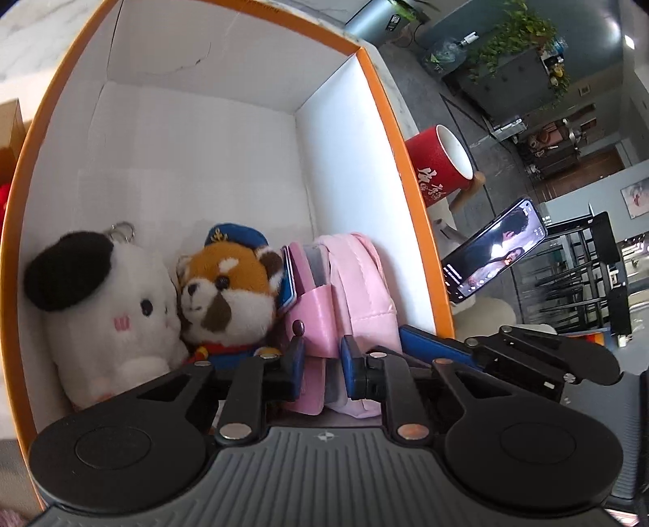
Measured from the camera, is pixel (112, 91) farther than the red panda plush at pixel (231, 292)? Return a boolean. true
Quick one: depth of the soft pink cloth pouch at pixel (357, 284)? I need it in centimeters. 17.0
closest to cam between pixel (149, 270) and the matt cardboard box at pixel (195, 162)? pixel (149, 270)
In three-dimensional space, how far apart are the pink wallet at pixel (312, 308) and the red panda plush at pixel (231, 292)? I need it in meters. 0.043
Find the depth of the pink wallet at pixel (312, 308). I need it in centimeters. 15.5
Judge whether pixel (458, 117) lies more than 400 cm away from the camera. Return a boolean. false
